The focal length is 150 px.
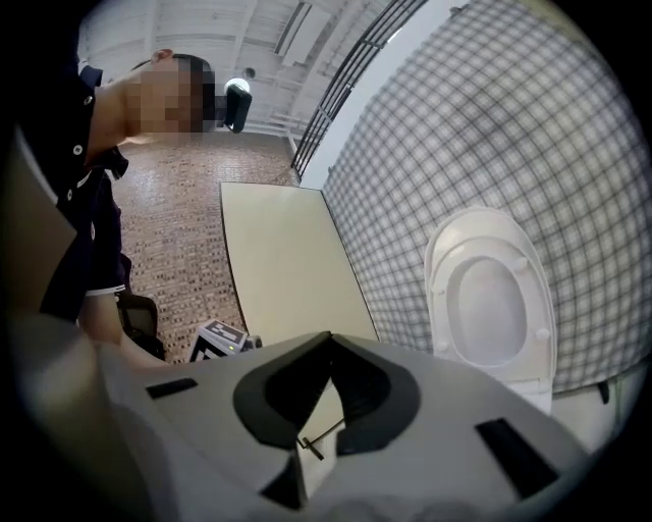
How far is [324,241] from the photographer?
119.8 centimetres

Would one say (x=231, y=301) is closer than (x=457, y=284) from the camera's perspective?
No

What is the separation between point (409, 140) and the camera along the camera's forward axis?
1.824 feet

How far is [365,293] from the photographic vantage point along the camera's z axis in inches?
46.23

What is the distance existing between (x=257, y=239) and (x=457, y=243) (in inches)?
39.29

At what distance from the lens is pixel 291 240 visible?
3.473 feet

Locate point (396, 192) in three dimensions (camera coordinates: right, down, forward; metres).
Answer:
(0.361, -0.352, 0.712)

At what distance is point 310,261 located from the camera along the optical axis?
1.079m

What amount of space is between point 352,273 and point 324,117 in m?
2.621

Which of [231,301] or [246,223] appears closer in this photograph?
[246,223]

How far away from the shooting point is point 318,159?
7.541 feet

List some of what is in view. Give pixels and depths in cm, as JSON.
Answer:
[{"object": "beige panel", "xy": [285, 266], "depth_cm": 97.7}]

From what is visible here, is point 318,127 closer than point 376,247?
No

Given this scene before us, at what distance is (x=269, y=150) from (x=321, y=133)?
1.760 meters

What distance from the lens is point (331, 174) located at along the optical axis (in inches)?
46.01

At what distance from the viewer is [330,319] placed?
101.5 centimetres

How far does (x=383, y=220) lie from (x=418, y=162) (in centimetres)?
35.9

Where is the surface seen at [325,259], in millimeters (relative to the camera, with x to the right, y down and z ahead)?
(-7, -9, 1146)
